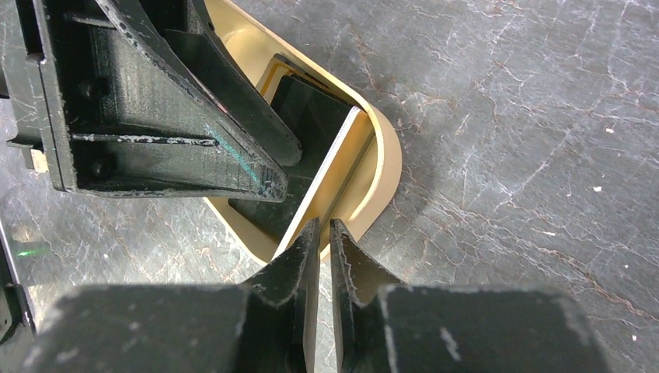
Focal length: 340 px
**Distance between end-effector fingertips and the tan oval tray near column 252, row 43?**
6.3 in.

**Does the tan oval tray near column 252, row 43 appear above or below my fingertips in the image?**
Above.

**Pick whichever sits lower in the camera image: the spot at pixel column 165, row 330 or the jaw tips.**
The spot at pixel column 165, row 330.

